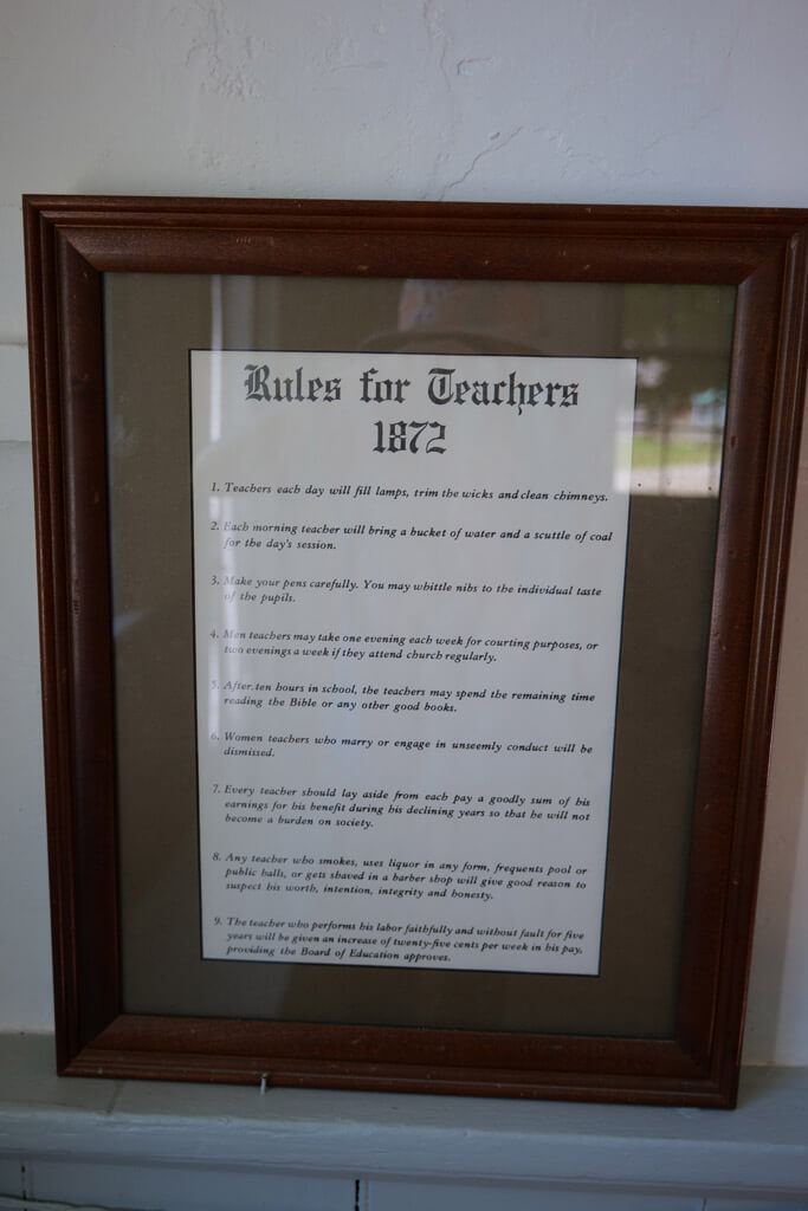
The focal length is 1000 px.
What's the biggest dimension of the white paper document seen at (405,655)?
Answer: 27.5 cm
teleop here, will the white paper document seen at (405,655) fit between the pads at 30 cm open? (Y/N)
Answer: Y
